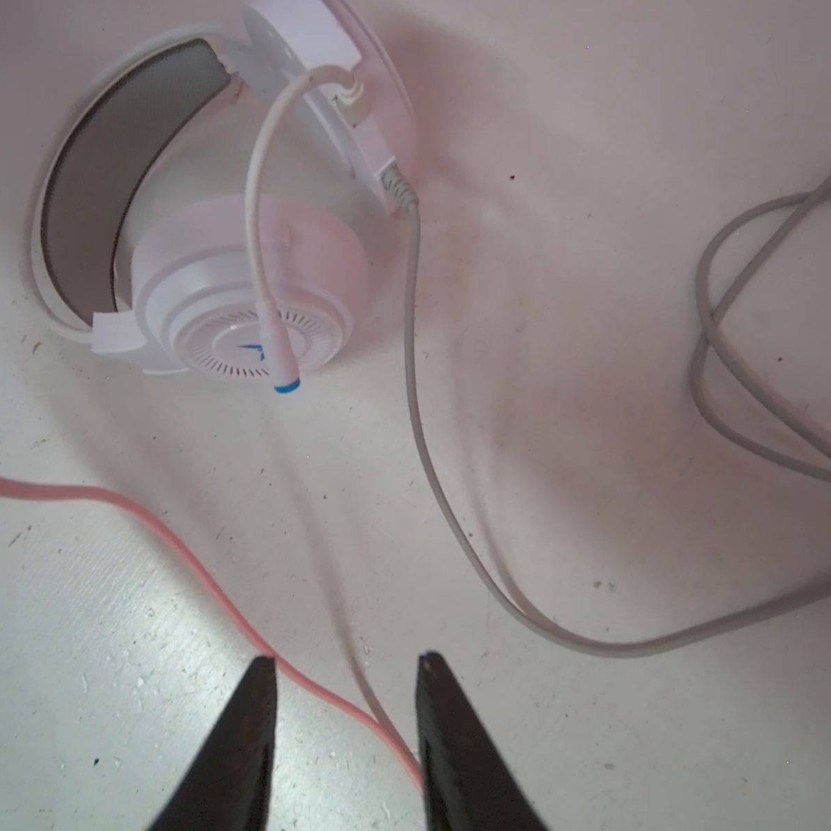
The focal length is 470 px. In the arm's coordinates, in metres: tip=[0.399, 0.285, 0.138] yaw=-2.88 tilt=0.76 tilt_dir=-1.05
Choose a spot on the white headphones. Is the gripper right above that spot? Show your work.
White headphones: at (222, 318)
Going straight down, the gripper lands at: (405, 604)
Gap right in the image ≈ -0.056 m
Gap up in the image ≈ 0.101 m
Image right, in the arm's axes = (cos(yaw), sin(yaw)) = (cos(-2.88), sin(-2.88)) = (-0.966, -0.259)
Image up, in the arm's axes = (-sin(yaw), cos(yaw)) = (0.259, -0.966)
Move = gap right × image right + gap up × image up = -0.056 × (-0.966, -0.259) + 0.101 × (0.259, -0.966) = (0.080, -0.083) m
New position = tip + move = (0.399, 0.285) + (0.080, -0.083) = (0.479, 0.202) m
Distance to move = √(0.080² + (-0.083)²) = 0.115 m
Lined up (within 0.02 m)? 0.115 ≥ 0.02, so no
